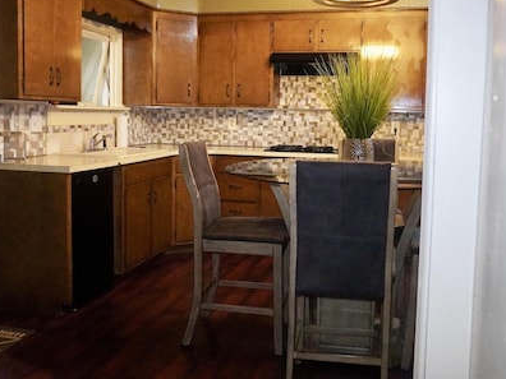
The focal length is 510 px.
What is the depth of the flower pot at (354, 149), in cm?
247.5
